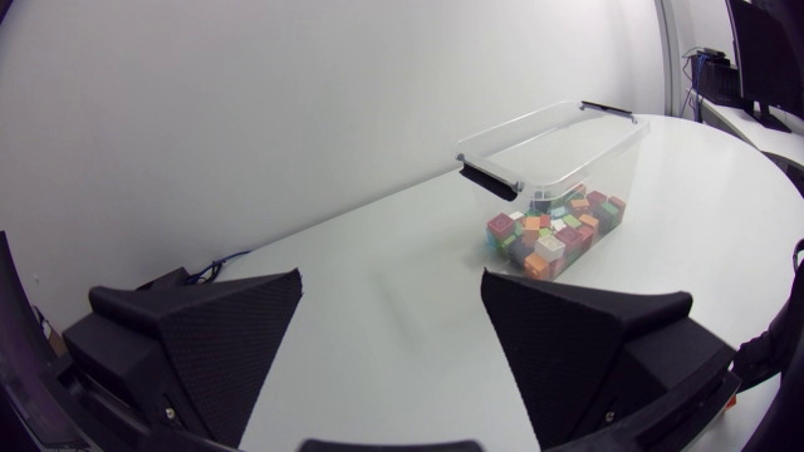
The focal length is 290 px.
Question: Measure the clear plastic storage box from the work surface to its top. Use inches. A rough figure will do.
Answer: 7in

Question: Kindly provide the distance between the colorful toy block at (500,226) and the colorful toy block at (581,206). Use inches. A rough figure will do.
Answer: 5in

